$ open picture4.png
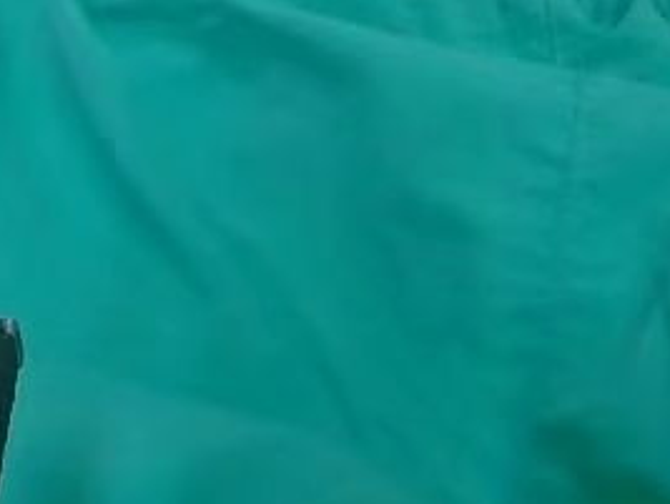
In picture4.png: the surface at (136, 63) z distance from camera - 216mm
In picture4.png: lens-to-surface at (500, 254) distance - 170mm
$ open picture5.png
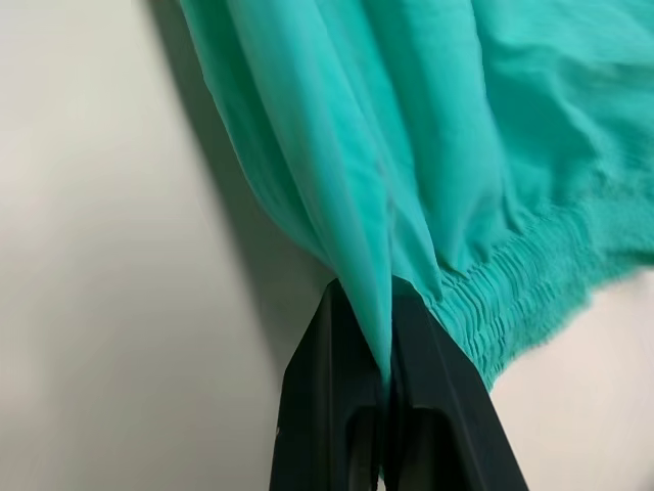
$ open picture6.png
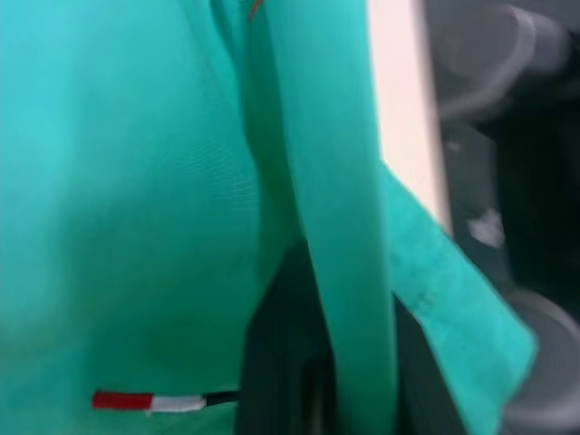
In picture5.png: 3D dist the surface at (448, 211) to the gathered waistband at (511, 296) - 30mm
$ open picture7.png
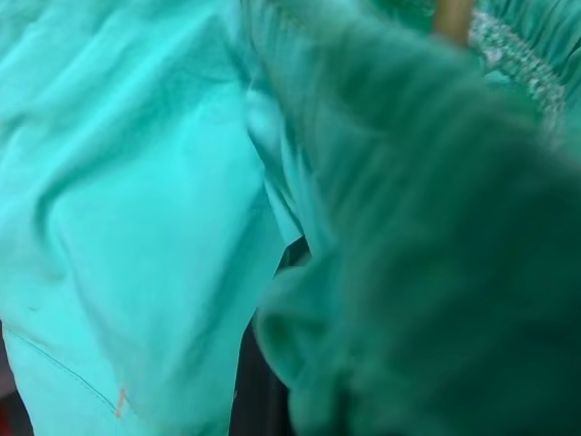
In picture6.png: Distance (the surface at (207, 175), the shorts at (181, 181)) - 7mm
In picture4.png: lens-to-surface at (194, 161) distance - 198mm
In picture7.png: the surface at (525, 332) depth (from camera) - 73mm
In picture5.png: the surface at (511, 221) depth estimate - 115mm
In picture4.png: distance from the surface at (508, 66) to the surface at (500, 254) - 44mm
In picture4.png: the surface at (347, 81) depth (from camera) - 197mm
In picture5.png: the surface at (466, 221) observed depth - 105mm
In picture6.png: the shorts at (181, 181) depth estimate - 92mm
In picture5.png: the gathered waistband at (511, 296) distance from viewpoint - 109mm
